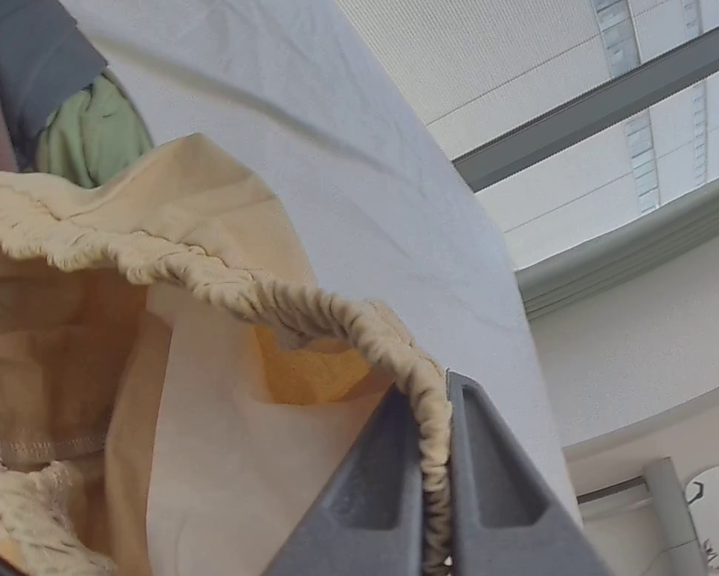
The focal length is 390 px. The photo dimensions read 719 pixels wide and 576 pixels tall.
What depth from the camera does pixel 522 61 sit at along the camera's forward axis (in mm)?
1103

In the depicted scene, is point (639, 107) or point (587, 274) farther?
point (587, 274)

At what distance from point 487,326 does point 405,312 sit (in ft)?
1.363

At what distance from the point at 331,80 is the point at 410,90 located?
2.224ft

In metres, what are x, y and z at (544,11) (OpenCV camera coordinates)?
(0.595, -0.880, 0.939)

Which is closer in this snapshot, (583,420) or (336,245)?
(336,245)

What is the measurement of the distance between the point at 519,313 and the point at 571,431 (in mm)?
997

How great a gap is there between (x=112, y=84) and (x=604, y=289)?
2.331 metres

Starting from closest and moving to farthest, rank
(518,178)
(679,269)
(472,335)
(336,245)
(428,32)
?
(336,245), (472,335), (428,32), (518,178), (679,269)

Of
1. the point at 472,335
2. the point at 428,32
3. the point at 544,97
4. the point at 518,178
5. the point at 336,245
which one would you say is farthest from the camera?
the point at 518,178

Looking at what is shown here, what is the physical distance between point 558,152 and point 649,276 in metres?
1.093

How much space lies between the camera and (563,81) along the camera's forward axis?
3.809 feet

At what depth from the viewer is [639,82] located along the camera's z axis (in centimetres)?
108.9

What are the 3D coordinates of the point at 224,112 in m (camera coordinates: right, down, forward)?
(-0.152, -0.181, 0.384)

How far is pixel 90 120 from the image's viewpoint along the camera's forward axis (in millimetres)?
209

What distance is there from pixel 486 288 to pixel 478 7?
34.73 inches

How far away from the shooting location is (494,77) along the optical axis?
3.819 feet

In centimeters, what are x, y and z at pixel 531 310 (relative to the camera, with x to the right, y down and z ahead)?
(95.2, 16.0, 207.2)

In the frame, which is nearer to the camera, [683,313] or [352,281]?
[352,281]

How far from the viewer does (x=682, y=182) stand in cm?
148.5

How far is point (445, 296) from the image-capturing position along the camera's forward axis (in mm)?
775

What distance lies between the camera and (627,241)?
5.332ft

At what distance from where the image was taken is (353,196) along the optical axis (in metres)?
0.583
